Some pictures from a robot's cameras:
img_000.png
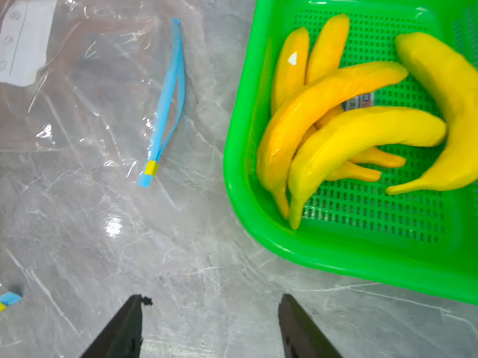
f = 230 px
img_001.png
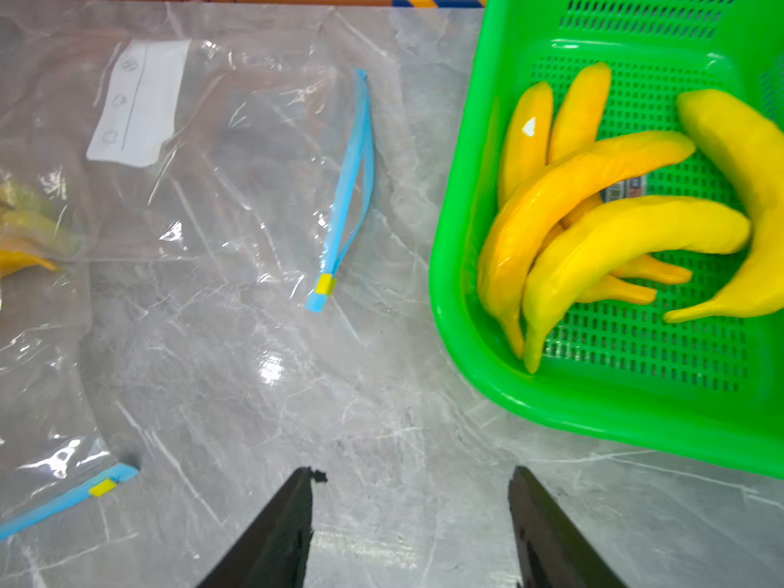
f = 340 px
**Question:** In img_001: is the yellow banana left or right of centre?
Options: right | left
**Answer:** right

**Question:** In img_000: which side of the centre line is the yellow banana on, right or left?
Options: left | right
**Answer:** right

